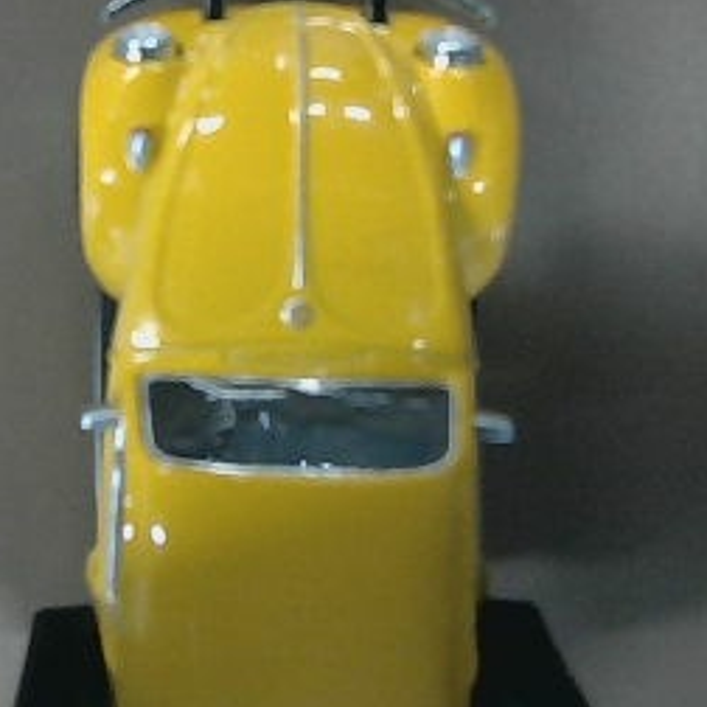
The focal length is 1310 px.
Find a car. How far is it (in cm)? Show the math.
Location: (298, 147)
Endpoints: (85, 419), (475, 419)
Size in the image = 475 - 85 = 390 px
Real size ≈ 4.1 cm
Distance = focal length · real size / size in the image = 1310 · 4.1 / 390 = 13.8 cm
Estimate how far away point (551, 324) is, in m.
0.172
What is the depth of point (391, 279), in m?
0.134
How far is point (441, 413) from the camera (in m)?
0.133
